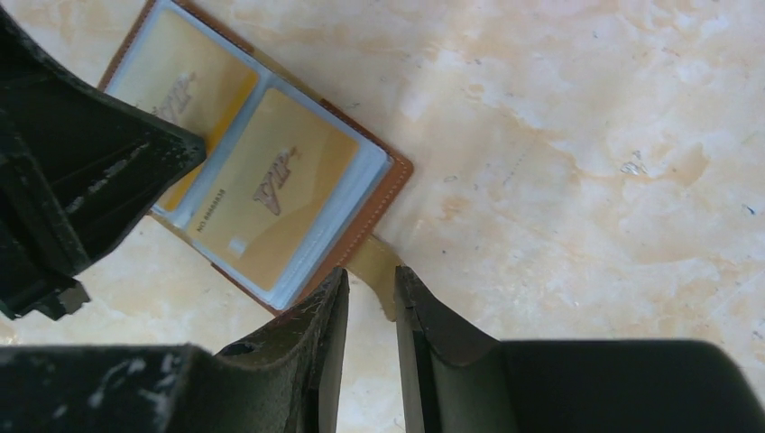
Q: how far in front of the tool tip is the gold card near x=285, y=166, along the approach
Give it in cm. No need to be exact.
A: Around 6 cm.
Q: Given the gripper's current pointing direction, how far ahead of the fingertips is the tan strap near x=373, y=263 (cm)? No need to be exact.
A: Around 3 cm.
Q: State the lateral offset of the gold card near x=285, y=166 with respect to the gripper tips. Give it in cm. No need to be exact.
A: 4 cm left.
